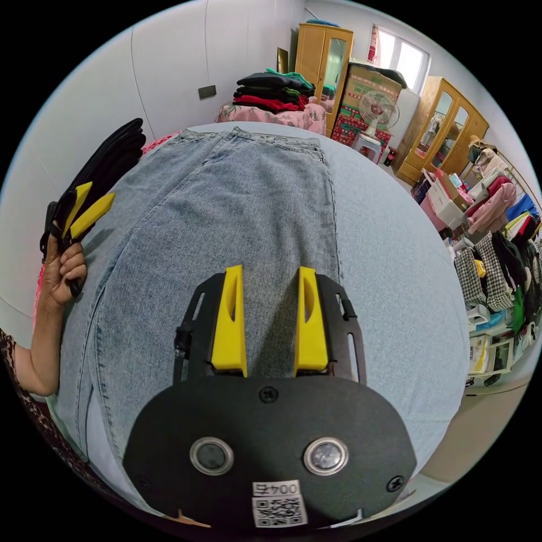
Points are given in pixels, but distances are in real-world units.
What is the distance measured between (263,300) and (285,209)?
12.9 cm

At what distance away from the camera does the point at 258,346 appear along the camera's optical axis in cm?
15.3

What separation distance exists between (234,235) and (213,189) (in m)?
0.104

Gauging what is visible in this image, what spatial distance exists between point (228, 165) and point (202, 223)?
142mm

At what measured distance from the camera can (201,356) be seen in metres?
0.062

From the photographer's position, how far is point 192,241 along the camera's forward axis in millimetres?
192

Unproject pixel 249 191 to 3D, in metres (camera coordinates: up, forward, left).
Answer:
(0.133, 0.227, 0.034)

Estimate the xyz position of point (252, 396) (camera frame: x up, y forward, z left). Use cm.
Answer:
(-4.1, 4.5, 0.6)

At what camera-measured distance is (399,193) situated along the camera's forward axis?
26.9cm

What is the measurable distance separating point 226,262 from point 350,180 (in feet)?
0.967

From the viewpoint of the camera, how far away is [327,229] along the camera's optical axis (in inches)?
7.75

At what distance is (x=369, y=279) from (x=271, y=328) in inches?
5.69

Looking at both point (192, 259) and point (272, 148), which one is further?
point (272, 148)

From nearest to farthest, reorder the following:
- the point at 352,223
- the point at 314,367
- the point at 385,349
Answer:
1. the point at 314,367
2. the point at 385,349
3. the point at 352,223

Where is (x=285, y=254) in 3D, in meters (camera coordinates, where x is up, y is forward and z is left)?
(0.026, 0.188, -0.019)

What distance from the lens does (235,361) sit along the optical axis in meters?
0.061

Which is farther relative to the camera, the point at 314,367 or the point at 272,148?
the point at 272,148

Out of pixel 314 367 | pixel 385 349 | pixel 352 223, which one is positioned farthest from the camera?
pixel 352 223

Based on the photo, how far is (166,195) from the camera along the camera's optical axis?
20.8 centimetres

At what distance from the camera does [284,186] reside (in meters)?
0.224

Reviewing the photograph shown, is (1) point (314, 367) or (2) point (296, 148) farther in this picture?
(2) point (296, 148)

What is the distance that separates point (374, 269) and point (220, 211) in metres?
0.236

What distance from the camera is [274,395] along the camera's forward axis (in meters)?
0.046
